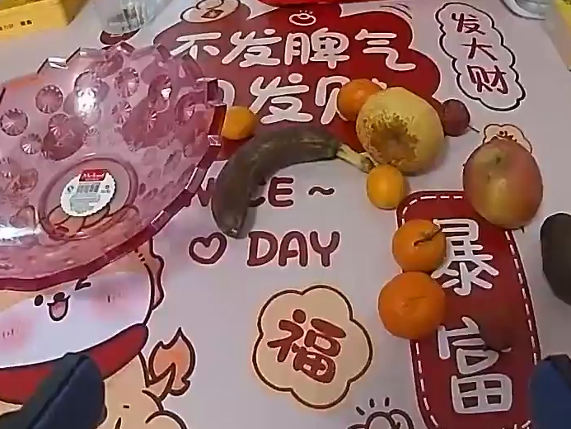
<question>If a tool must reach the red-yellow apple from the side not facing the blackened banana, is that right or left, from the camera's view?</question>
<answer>Right</answer>
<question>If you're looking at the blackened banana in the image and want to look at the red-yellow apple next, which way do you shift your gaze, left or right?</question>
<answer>Right</answer>
